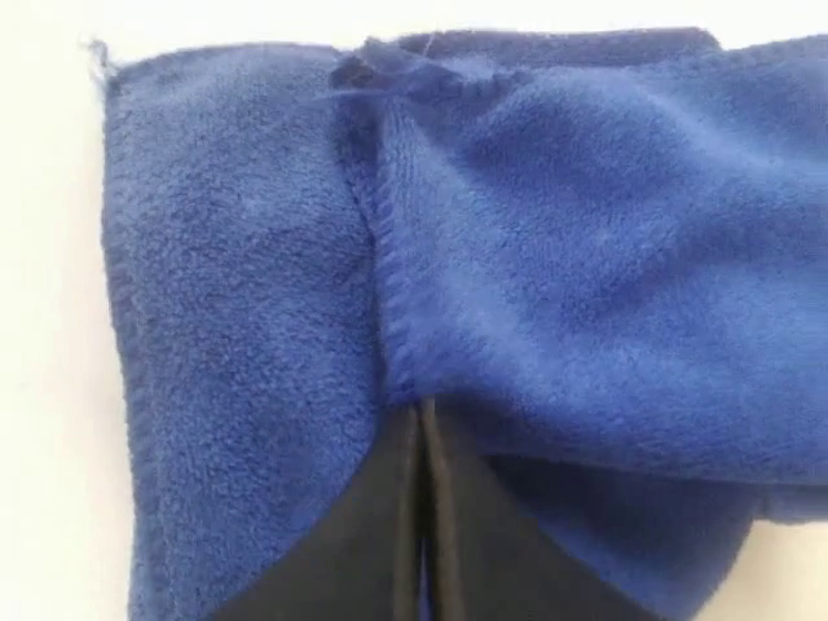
In the image from the wrist camera, what shift lines the gripper up on the blue towel at <582, 259>? Answer: Move the gripper 3.5 cm right and 2.8 cm up.
How far ahead, along the approach direction, is the blue towel at <582, 259> from the gripper fingers? Answer: 3.0 cm ahead.
